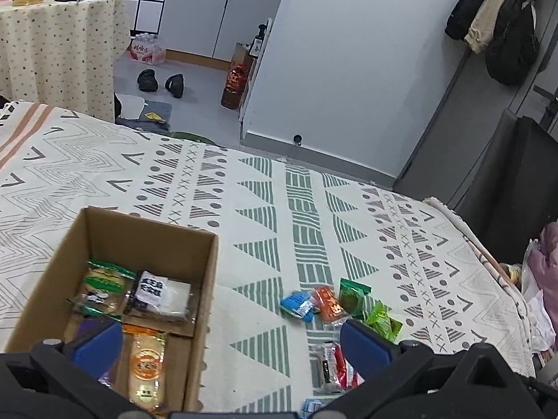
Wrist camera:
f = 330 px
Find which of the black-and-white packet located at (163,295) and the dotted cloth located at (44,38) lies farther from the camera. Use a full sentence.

Comparing how far the black-and-white packet located at (163,295) and the dotted cloth located at (44,38) are from the camera, the farther is the dotted cloth.

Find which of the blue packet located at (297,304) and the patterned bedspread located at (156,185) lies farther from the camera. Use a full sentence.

Comparing how far the blue packet located at (297,304) and the patterned bedspread located at (156,185) are from the camera, the farther is the patterned bedspread.

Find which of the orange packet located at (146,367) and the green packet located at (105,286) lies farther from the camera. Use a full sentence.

Comparing how far the orange packet located at (146,367) and the green packet located at (105,286) are from the camera, the farther is the green packet.

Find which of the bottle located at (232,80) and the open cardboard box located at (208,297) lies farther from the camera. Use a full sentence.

Comparing how far the bottle located at (232,80) and the open cardboard box located at (208,297) are from the camera, the farther is the bottle.

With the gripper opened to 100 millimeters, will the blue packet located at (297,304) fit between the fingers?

Yes

